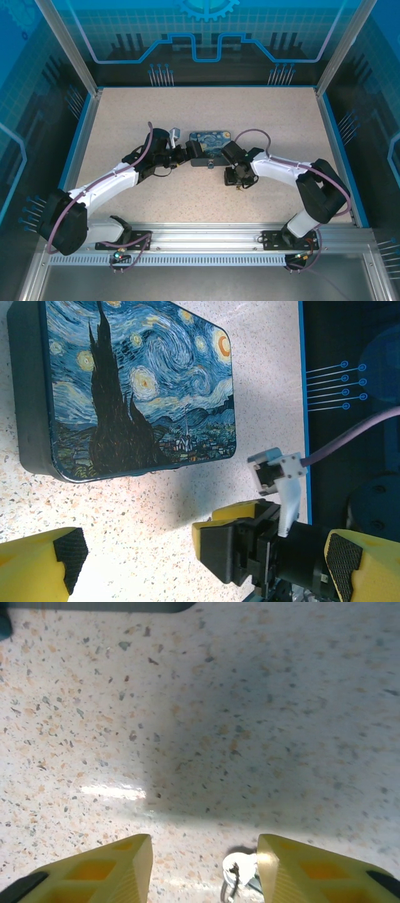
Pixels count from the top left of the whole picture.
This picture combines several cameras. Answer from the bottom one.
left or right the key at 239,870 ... right
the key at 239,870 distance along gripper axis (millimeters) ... 10
